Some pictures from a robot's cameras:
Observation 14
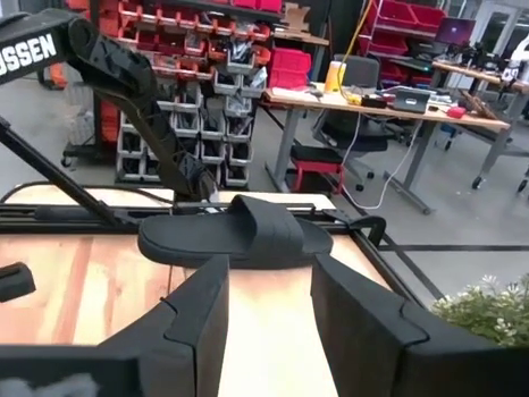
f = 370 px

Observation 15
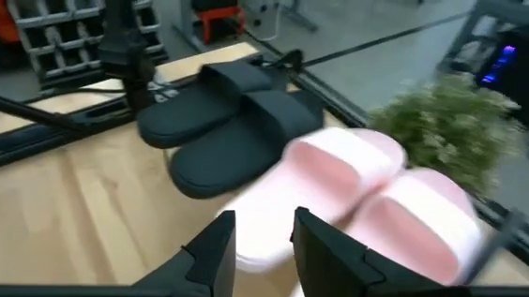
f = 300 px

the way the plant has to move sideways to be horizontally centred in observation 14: left.
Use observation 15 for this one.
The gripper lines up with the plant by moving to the right.
